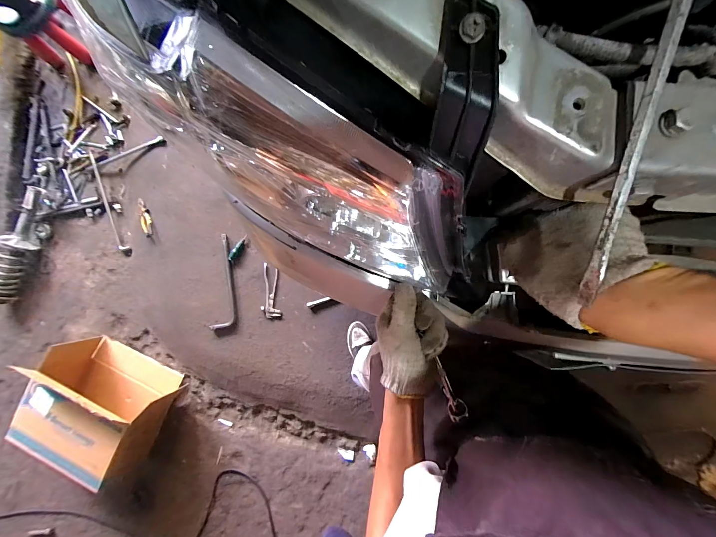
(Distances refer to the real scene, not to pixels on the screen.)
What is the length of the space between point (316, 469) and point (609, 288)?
60.01 inches

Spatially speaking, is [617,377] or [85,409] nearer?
[85,409]

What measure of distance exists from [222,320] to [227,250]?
0.322 m

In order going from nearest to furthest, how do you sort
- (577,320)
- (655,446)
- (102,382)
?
1. (577,320)
2. (655,446)
3. (102,382)

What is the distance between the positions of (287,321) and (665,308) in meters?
1.289

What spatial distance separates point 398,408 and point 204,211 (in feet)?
4.365

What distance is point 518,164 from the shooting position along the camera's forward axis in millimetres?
210

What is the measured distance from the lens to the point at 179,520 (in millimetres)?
1382

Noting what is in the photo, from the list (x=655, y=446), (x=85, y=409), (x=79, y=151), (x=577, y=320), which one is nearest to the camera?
(x=577, y=320)

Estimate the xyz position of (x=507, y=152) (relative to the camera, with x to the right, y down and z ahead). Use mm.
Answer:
(102, -79, 207)

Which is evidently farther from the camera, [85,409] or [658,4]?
[85,409]

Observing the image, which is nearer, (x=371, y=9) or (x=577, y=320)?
(x=371, y=9)

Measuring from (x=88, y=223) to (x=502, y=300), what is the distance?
6.404 feet

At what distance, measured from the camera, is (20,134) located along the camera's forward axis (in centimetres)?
141.1

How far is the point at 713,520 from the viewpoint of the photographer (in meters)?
0.206

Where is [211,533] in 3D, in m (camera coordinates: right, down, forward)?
(-0.664, 1.203, 1.368)

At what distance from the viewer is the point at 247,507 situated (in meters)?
1.388

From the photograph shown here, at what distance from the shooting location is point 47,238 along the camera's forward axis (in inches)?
60.15

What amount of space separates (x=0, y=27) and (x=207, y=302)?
1454mm

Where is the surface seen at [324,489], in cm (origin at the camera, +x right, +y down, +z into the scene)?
(-15.4, 101.3, 138.1)

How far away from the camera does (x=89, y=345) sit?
1.488m

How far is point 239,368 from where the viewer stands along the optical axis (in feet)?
4.489

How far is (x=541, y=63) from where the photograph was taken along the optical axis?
0.172 meters
